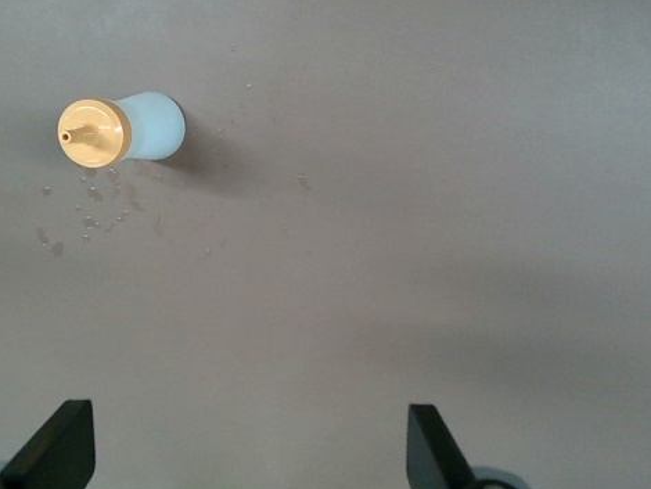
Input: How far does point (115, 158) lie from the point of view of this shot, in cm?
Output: 40.8 centimeters
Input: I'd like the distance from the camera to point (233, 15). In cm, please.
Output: 52.8 centimeters
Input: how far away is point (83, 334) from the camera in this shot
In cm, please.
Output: 61.5 centimeters
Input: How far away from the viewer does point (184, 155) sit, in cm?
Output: 56.3 centimeters
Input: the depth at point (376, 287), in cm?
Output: 59.9 centimeters
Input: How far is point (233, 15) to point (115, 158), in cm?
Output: 21.6 centimeters
